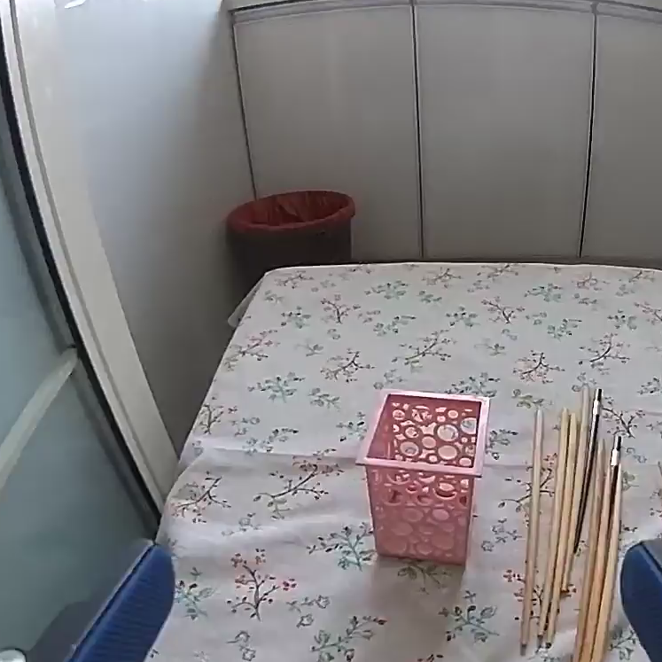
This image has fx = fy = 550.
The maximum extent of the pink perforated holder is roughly 11.8 cm.
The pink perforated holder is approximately 6.9 cm in width.
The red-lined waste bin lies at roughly 97.4 cm from the camera.
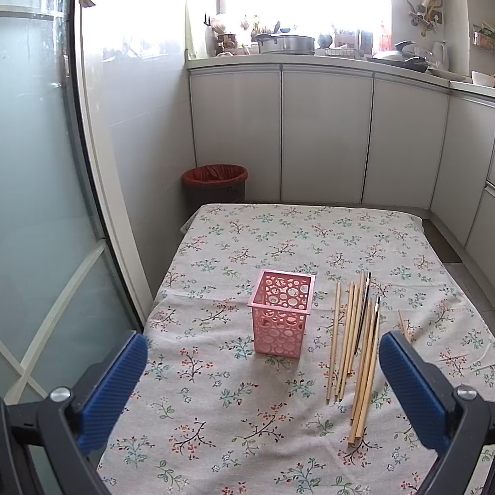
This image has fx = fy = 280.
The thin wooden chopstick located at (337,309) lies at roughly 45.6 cm from the camera.
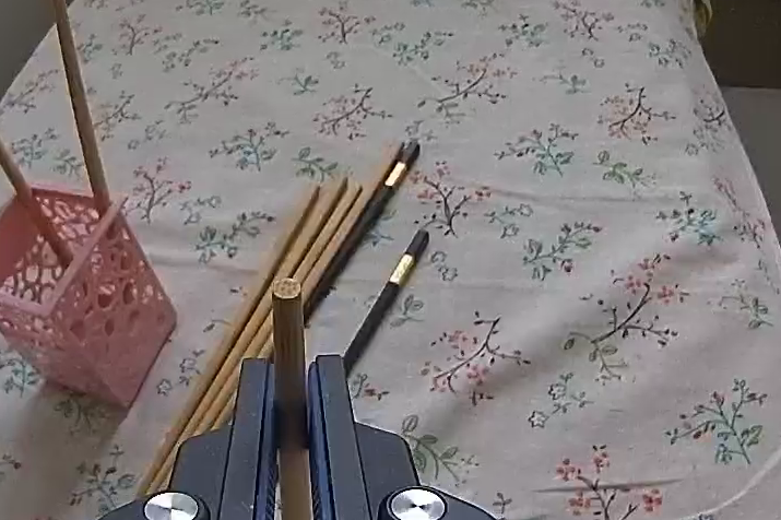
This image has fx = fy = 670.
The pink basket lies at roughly 32.1 cm from the camera.
